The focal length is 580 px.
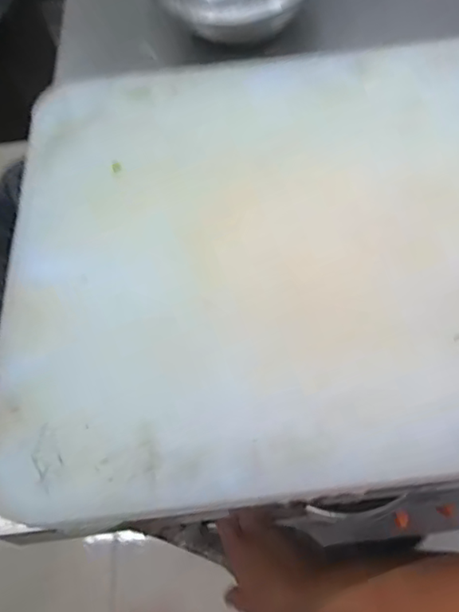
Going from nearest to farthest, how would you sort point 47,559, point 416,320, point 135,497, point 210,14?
point 135,497 < point 416,320 < point 210,14 < point 47,559

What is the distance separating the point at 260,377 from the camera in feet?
1.152

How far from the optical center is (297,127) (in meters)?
0.433

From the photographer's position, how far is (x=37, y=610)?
110.3 centimetres

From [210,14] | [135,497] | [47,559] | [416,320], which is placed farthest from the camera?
[47,559]

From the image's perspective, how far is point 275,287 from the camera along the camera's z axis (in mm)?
378

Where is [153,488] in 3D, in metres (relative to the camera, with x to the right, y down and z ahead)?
(-0.040, 0.100, 0.327)

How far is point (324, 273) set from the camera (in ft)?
1.256

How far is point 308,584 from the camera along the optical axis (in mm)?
482

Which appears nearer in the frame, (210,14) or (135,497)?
(135,497)

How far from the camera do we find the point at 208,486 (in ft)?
1.053

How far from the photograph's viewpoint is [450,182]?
0.386 m

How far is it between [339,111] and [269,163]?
7.0 cm

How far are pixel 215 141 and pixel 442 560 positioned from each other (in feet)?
1.108

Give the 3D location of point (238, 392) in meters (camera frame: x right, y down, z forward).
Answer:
(0.007, 0.051, 0.346)

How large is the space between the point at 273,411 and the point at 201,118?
0.235m

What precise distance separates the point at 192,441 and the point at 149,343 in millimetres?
70

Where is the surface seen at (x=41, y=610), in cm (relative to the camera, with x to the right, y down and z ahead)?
(-33.0, 54.8, 110.2)

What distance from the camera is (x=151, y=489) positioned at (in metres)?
0.327

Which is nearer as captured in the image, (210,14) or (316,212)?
(316,212)

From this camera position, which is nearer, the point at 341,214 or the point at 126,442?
the point at 126,442

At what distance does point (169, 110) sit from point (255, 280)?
6.46 inches

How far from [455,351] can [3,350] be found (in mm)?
282
